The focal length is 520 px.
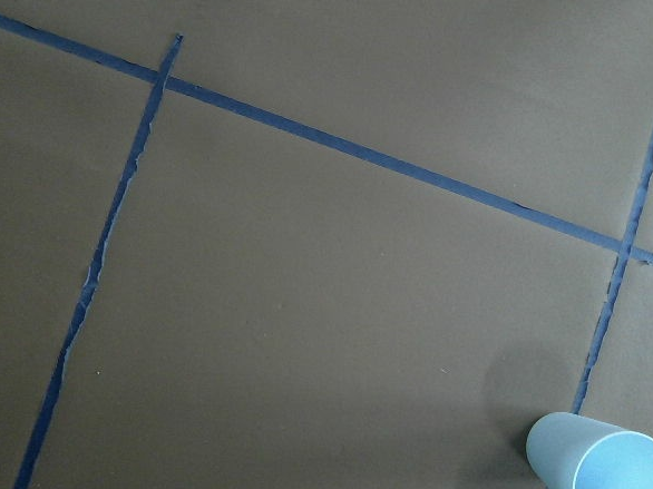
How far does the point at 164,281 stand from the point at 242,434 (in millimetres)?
133

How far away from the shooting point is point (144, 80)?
1.299 ft

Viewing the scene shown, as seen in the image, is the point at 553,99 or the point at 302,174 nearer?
the point at 302,174

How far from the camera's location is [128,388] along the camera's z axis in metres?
0.387

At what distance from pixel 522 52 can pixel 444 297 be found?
0.700ft

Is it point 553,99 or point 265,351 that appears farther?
point 553,99

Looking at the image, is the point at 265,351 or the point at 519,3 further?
the point at 519,3

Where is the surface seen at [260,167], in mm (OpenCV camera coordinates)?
(-52, -60, 405)

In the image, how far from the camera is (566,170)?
436 mm

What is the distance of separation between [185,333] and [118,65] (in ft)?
0.692

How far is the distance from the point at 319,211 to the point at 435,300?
0.387 feet

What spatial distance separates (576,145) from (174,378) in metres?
0.377

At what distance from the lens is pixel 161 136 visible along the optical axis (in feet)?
1.300

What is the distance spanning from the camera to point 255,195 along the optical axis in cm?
40.4

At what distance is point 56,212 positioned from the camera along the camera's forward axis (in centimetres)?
38.5

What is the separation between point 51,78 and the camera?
0.388 meters

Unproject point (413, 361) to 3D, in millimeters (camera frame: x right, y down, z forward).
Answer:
(70, 94, 416)

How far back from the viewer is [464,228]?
0.424 meters

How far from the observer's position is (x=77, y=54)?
390 millimetres

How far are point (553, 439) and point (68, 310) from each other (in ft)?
1.233

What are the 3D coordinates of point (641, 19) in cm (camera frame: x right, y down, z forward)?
(26.9, -19.3, 44.8)
